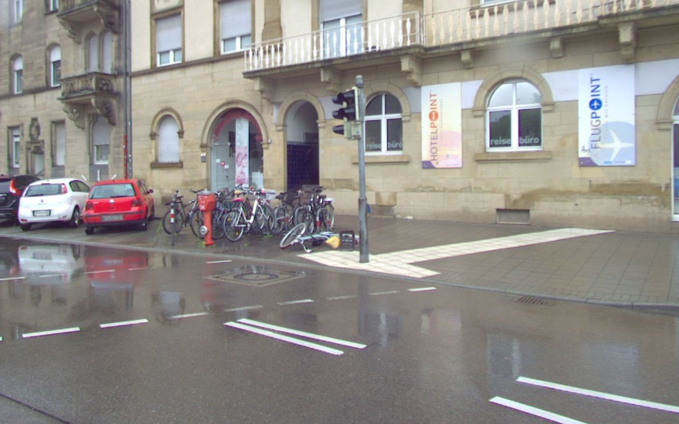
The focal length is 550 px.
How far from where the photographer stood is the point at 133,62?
2167 centimetres

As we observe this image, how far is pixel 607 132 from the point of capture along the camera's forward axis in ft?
43.6

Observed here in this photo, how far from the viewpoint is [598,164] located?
13442 mm

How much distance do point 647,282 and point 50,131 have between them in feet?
80.0

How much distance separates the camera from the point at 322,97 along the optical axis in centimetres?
1705

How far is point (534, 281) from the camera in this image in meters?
14.3

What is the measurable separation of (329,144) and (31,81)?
17.9 m

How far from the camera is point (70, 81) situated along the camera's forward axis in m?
22.3

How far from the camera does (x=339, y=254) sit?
10807 mm

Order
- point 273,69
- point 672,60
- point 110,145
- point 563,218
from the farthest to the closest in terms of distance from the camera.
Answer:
point 110,145 > point 273,69 > point 563,218 > point 672,60

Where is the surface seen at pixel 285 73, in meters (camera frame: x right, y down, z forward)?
(-1.66, -4.14, 16.78)

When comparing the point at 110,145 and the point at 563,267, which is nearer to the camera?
the point at 563,267

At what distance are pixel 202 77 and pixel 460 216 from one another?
10.5 m

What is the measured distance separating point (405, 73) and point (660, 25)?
19.2 ft

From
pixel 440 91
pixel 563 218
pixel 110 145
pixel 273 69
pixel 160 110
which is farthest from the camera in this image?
pixel 110 145

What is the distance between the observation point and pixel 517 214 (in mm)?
14525

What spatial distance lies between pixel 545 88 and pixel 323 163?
256 inches

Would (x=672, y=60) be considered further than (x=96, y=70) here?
No

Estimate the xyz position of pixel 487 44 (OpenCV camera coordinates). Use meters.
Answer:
(3.61, -4.05, 14.01)

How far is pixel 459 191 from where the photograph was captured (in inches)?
595

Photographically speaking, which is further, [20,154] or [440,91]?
[20,154]

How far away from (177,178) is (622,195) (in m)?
14.5

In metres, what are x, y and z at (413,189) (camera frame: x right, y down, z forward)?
(2.01, -0.62, 15.75)
